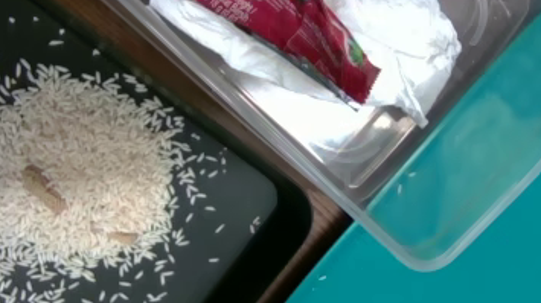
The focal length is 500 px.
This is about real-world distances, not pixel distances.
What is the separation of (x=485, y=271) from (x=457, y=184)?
0.320 ft

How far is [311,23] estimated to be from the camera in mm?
234

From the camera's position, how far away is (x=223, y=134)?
296 millimetres

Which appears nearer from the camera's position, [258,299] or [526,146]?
[526,146]

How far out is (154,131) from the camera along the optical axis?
0.28m

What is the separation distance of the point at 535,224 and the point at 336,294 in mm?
165

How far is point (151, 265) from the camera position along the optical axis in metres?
0.30

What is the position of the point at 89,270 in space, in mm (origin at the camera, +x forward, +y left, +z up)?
(292, 104, -69)

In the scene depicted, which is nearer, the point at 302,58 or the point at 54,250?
the point at 302,58

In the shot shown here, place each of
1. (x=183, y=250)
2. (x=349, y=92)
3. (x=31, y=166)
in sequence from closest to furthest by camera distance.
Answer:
(x=349, y=92) < (x=31, y=166) < (x=183, y=250)

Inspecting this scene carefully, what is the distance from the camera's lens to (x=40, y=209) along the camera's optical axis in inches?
10.98

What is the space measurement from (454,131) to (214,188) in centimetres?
15.7

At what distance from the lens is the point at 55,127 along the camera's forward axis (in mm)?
273

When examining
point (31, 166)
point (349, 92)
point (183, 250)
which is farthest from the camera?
point (183, 250)

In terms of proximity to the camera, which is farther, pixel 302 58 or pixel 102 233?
pixel 102 233

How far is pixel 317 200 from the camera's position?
12.43 inches

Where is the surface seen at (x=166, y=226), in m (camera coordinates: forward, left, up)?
(0.297, 0.060, -0.044)

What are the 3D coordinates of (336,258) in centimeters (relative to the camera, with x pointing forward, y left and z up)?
(32.6, -4.4, -7.2)

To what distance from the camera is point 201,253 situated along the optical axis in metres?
0.30

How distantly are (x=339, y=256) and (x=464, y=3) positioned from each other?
18.0 cm

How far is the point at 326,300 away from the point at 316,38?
0.601ft

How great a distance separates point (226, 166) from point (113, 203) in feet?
0.22

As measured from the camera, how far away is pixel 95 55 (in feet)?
0.89
